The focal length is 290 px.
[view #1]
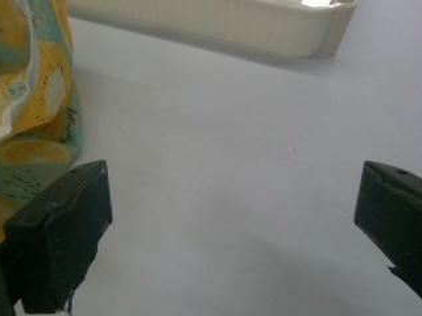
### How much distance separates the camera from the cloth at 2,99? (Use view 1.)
118 mm.

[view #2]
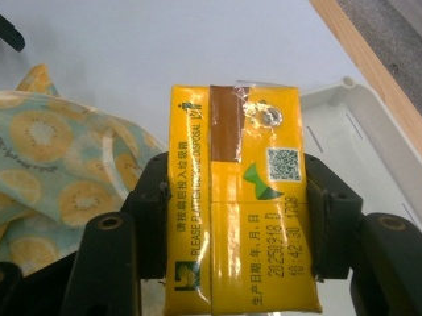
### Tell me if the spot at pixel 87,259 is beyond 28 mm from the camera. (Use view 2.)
Yes.

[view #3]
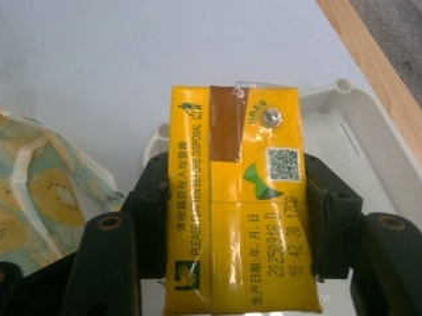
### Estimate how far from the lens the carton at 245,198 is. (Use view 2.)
84 mm.

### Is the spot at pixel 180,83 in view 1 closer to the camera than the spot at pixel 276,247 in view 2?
No.

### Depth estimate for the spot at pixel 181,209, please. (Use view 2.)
82 mm.

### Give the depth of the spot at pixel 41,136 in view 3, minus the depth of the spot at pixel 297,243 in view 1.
54 mm.

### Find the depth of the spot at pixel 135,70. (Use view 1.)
205 mm.

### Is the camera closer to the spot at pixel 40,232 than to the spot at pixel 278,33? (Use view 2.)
Yes.

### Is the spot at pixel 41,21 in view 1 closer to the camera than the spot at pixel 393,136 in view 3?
Yes.

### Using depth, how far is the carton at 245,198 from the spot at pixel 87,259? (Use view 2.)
45 mm.

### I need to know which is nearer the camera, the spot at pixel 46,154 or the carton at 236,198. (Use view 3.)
The carton at 236,198.

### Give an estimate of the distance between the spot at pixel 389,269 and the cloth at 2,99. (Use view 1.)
184 mm.

